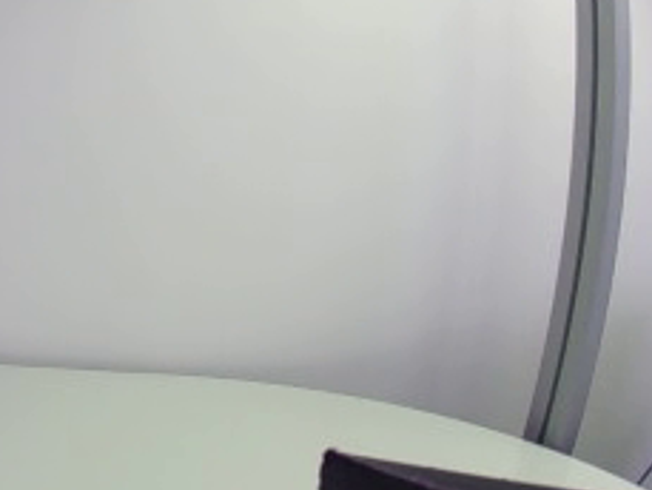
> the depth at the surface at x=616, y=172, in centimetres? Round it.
approximately 67 cm
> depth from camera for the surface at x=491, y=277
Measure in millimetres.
approximately 934 mm
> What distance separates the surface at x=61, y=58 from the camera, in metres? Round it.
approximately 0.70 m
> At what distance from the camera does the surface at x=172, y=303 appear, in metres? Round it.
approximately 0.78 m
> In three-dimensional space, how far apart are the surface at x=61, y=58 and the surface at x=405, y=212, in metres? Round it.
approximately 0.48 m
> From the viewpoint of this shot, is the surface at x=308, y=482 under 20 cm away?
no
